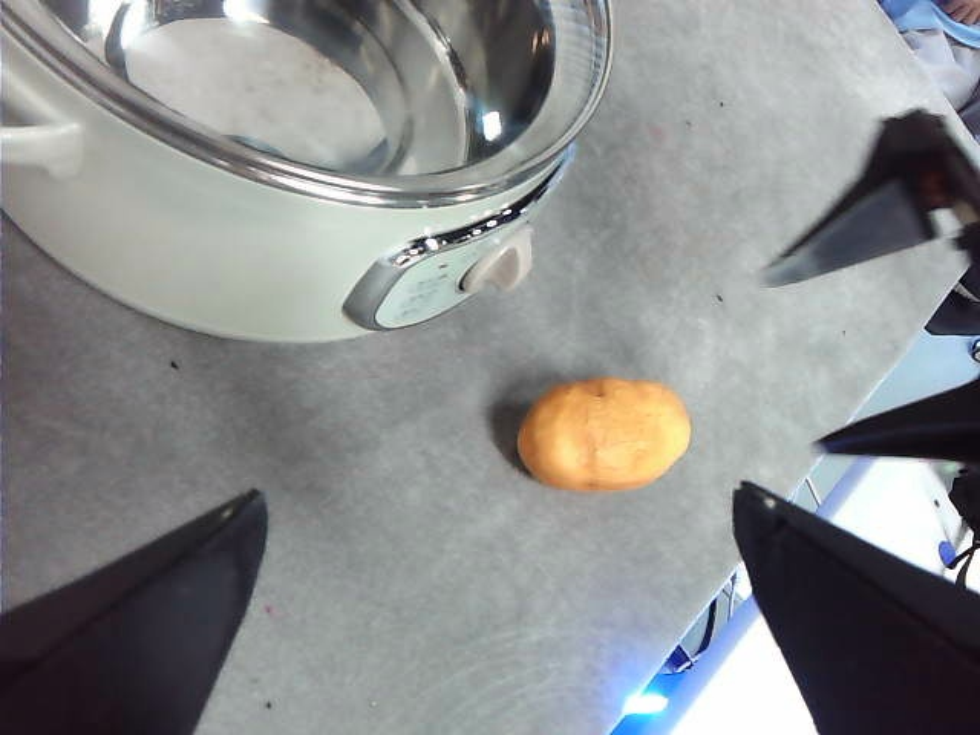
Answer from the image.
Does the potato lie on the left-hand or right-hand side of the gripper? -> Right.
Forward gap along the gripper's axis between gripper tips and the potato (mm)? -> 200 mm.
